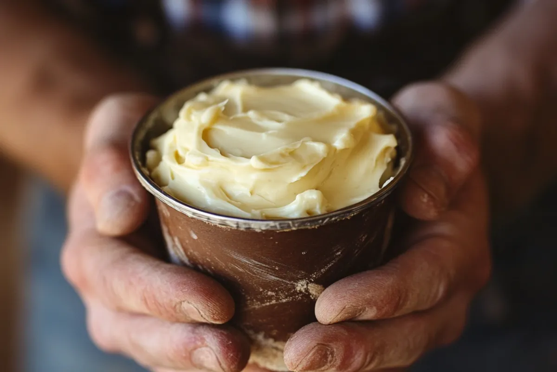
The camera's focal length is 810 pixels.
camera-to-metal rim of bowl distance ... 25.5 cm.
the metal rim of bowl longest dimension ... 9.4 cm.
